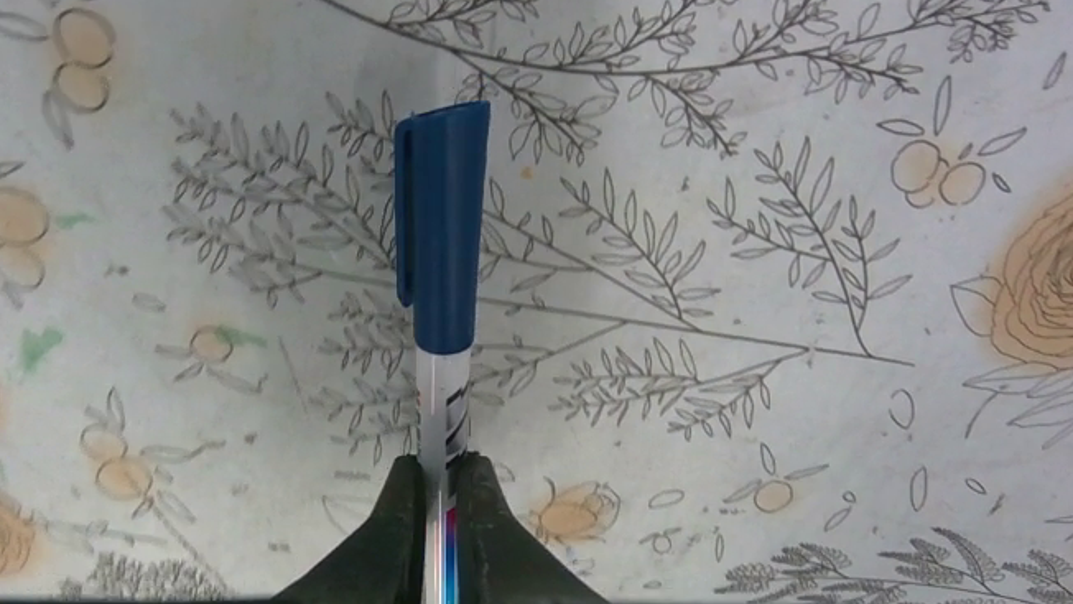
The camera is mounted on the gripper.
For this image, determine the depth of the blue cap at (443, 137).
Approximately 10.6 cm.

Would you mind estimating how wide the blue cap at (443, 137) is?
Approximately 1.4 cm.

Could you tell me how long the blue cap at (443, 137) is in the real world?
Approximately 4.0 cm.

